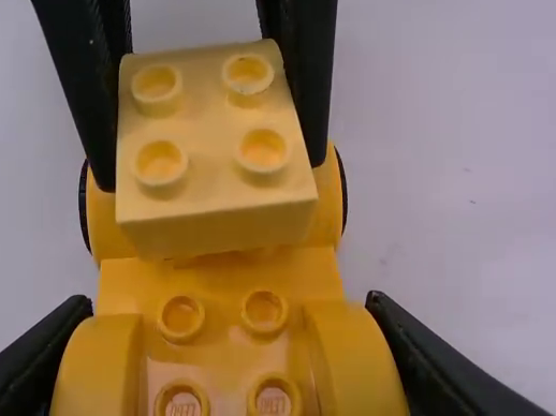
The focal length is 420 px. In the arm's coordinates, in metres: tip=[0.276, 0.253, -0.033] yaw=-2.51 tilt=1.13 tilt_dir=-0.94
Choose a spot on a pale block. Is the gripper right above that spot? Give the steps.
Pale block: at (213, 143)
Where the gripper would land: (226, 317)
Gap right in the picture: about -0.003 m
Gap up in the picture: about 0.017 m
Picture right, in the arm's axes = (cos(yaw), sin(yaw)) = (cos(-2.51), sin(-2.51)) = (-0.807, -0.590)
Picture up, in the arm's axes = (-sin(yaw), cos(yaw)) = (0.590, -0.807)
Move = gap right * picture right + gap up * picture up = -0.003 * (-0.807, -0.590) + 0.017 * (0.590, -0.807) = (0.012, -0.012) m
Target = tip + move = (0.276, 0.253) + (0.012, -0.012) = (0.288, 0.241) m
Length of the move = sqrt(0.012^2 + (-0.012)^2) = 0.017 m
Lined up (within 0.02 m)? 0.017 < 0.02, so yes
